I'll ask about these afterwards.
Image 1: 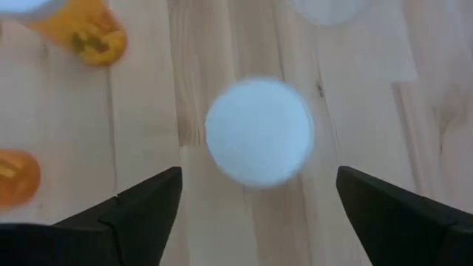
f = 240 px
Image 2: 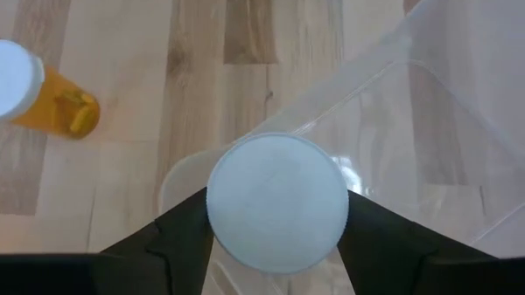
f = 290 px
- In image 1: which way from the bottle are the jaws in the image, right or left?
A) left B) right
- B
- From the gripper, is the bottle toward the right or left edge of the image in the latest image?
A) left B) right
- A
